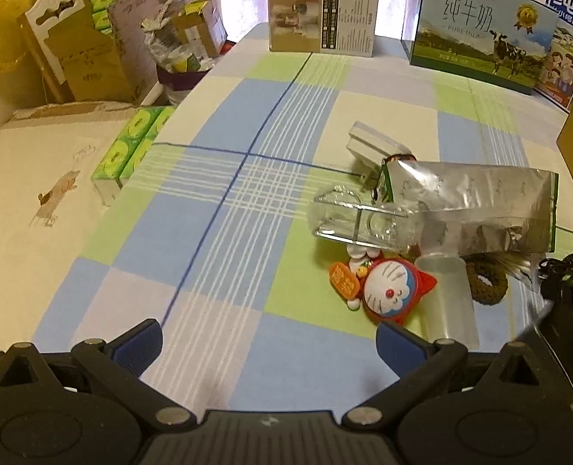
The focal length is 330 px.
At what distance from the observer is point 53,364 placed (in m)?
0.072

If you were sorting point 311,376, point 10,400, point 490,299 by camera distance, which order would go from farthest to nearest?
point 490,299, point 311,376, point 10,400

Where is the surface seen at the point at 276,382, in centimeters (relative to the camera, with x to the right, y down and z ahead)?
(-0.6, 10.6, 21.5)

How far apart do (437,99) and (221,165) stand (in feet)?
1.126

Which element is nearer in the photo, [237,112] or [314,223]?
[314,223]

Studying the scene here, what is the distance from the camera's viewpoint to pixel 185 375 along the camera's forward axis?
0.216m

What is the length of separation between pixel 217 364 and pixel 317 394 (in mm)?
76

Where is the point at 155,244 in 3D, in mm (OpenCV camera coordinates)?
(-122, 10, 287)

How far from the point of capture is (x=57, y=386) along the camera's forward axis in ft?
0.187

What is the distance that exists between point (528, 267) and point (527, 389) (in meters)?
0.261

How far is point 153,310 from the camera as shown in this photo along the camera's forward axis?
0.247 meters

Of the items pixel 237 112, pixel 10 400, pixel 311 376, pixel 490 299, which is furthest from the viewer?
pixel 237 112

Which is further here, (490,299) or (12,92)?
(12,92)

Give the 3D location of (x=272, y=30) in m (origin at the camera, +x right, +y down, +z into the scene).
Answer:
(-0.020, -0.345, 0.484)

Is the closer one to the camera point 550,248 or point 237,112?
point 550,248

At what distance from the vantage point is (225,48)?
101.2cm

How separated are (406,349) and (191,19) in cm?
108.9

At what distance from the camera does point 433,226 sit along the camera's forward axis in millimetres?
246

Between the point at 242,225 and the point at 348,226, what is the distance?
0.109 metres

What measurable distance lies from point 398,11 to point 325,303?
147.8 cm

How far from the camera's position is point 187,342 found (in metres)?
0.232

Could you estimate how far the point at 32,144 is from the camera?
0.878 m

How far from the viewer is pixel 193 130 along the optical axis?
387mm
